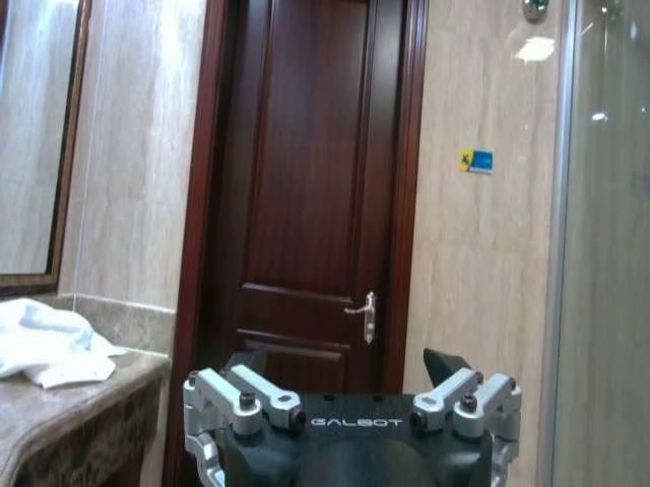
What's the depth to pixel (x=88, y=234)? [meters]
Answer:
approx. 1.120 meters
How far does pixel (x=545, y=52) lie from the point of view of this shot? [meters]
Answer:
approx. 1.173 meters
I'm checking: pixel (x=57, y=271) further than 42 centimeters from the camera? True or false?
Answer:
true
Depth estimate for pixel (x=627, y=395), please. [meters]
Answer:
approx. 0.942 meters
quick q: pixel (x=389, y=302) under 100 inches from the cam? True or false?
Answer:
true
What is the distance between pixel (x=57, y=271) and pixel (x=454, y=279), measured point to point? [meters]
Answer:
approx. 1.267 meters
